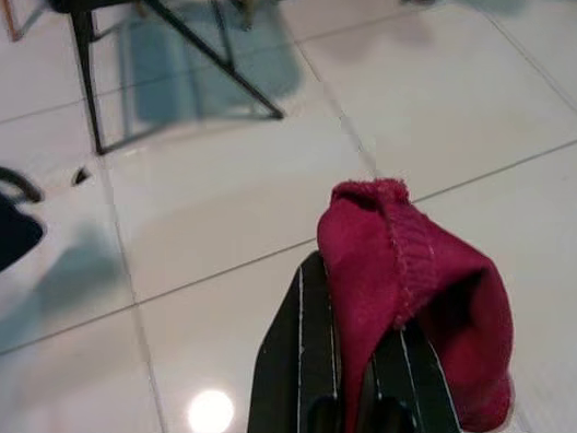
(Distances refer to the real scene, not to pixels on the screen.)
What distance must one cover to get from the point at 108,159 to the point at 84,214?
5.69 inches

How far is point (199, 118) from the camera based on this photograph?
1.065 meters

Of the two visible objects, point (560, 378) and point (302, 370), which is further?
point (560, 378)

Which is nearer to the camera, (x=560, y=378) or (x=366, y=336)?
(x=366, y=336)

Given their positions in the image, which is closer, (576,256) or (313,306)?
(313,306)

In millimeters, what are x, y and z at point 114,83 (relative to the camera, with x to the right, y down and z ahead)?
(-441, -336, 1136)

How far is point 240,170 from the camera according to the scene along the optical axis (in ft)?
3.231

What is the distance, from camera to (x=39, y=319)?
86.2cm

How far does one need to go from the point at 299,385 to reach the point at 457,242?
35 mm

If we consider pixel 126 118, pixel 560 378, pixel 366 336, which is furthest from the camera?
pixel 126 118

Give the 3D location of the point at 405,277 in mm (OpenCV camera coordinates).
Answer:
(18, 9, 68)

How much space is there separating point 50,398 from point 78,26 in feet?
2.125

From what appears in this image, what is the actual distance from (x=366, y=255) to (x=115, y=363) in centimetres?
85.3

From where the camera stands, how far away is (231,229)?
0.915 m

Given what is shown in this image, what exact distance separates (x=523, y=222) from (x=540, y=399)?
1.112ft

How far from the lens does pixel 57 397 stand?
80.4cm

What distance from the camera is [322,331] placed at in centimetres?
8.0

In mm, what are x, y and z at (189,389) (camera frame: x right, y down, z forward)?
(-172, 300, 790)

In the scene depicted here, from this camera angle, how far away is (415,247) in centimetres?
6.9

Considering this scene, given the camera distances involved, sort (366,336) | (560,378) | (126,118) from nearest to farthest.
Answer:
(366,336) → (560,378) → (126,118)

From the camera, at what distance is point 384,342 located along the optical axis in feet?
0.242

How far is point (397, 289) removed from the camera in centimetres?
6.9

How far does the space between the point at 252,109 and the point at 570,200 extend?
2.422ft
